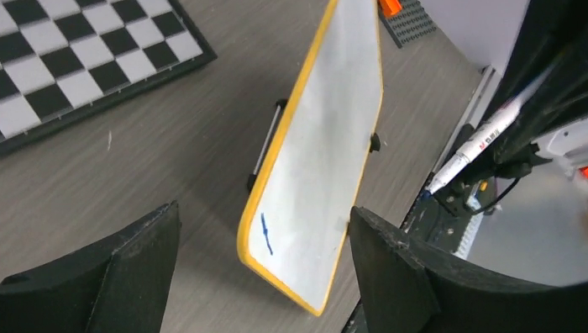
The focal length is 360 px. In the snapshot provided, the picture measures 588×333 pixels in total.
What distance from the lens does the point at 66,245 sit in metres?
0.358

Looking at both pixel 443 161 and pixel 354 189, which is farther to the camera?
pixel 443 161

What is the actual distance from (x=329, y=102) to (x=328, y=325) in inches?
11.69

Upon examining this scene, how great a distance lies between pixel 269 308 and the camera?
1.443 feet

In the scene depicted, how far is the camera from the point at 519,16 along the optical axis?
753 millimetres

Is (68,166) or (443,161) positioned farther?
(443,161)

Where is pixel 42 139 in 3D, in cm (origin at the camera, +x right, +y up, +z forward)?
(-27.4, 3.0, 37.5)

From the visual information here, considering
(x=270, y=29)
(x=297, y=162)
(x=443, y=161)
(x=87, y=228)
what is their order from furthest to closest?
(x=443, y=161), (x=270, y=29), (x=87, y=228), (x=297, y=162)

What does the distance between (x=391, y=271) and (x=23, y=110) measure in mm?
410

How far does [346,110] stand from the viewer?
0.399 m

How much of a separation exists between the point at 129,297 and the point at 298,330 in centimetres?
39.8

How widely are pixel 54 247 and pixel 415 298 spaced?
38.6cm

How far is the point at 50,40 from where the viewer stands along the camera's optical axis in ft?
1.277

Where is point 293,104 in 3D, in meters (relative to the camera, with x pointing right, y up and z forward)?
(-0.001, 0.045, 0.263)

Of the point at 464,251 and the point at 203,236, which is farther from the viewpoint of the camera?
the point at 464,251

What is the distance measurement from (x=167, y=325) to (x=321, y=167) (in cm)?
23.7

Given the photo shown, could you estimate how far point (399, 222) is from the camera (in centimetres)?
58.0

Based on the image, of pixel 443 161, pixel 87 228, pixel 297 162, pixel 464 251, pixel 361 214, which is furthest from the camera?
pixel 443 161

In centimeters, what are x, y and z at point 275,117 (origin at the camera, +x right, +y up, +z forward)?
(-2.7, 7.1, 52.5)

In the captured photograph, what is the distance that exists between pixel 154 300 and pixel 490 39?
2.944 feet

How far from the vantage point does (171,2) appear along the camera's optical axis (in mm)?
479

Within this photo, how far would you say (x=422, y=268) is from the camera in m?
0.082

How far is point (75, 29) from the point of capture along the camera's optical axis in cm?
40.6
